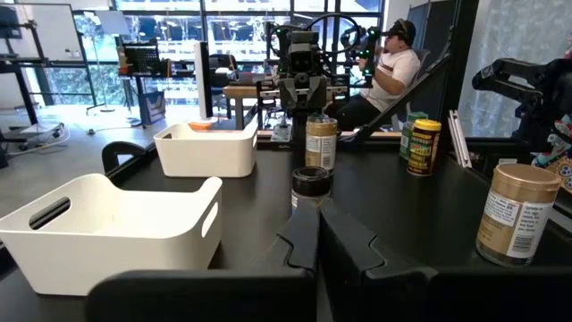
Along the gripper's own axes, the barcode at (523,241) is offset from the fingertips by 0.257 m to the right, 0.139 m down and 0.182 m forward.
